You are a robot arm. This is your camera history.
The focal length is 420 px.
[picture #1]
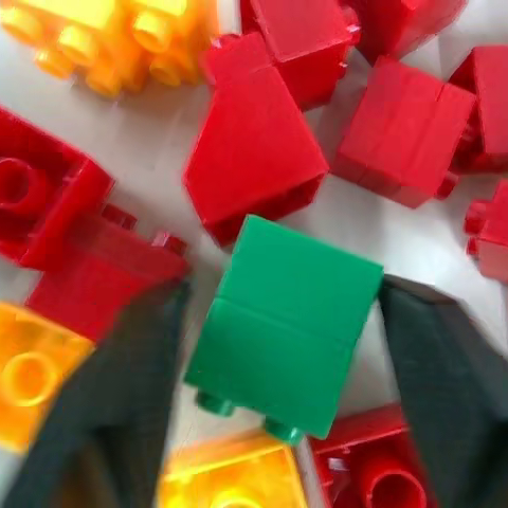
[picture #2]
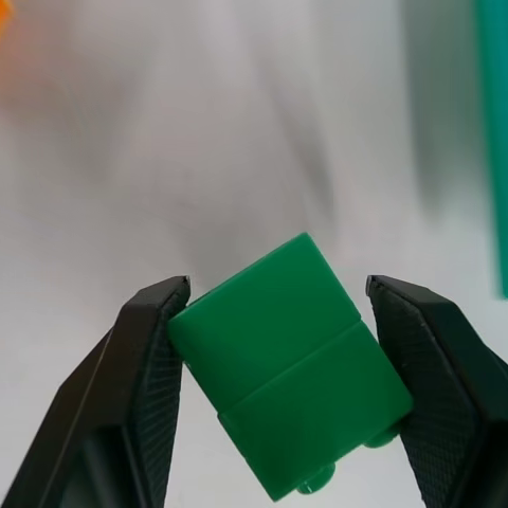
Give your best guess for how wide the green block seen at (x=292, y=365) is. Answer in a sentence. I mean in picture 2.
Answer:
The span of the green block seen at (x=292, y=365) from edge to edge is 3.3 cm.
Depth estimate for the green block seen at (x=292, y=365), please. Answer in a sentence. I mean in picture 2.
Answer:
From where the picture was taken, the green block seen at (x=292, y=365) is about 7.8 cm away.
